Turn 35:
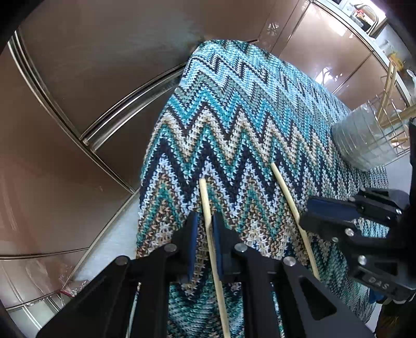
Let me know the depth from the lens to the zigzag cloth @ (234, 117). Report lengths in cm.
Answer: 15.8 centimeters
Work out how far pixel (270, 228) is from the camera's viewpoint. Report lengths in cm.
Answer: 13.1 centimeters
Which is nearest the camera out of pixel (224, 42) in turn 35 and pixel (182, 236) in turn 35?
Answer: pixel (182, 236) in turn 35
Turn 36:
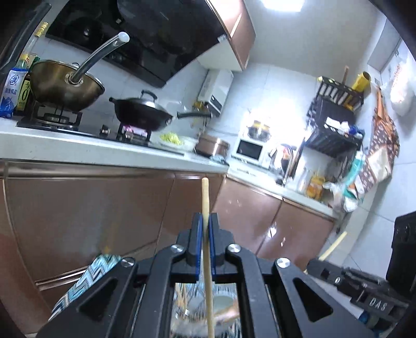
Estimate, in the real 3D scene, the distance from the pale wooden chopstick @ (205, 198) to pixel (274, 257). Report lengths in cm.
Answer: 115.3 centimeters
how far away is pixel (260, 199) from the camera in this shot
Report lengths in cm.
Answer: 104.2 centimeters
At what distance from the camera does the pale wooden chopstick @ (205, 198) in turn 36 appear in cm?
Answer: 12.5 centimeters
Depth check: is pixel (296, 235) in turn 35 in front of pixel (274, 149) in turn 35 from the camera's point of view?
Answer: yes
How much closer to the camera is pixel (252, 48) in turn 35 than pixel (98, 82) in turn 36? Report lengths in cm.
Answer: 11.8 centimeters
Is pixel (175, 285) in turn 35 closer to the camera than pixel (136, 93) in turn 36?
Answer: yes
